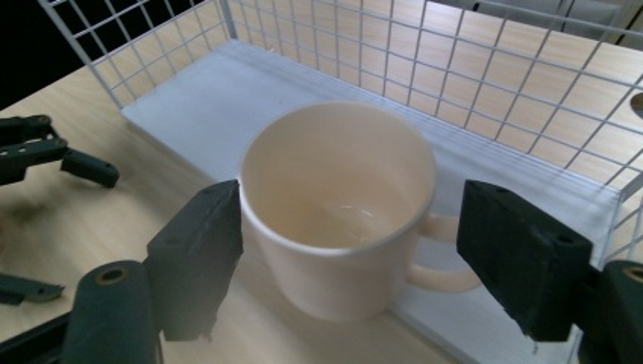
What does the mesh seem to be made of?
White-coated metal wire

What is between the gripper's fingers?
A cream mug

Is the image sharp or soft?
Slightly soft and grainy

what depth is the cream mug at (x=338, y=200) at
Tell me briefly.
20.7 cm, roughly.

